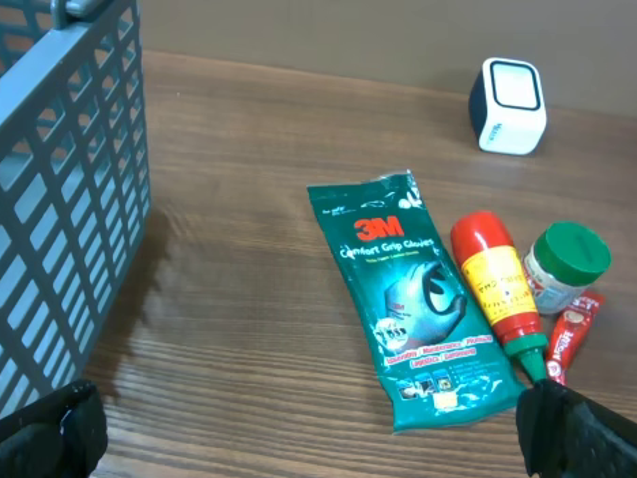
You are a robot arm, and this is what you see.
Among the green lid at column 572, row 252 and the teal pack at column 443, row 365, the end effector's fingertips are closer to the teal pack.
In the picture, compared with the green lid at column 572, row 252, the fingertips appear lower.
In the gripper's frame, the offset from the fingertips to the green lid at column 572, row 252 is 9.6 inches to the right, 4.7 inches down and 12.2 inches forward.
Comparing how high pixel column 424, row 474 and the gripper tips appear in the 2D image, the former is lower.
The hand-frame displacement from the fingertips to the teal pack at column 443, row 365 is 4.4 inches to the right, 7.9 inches down and 9.5 inches forward.
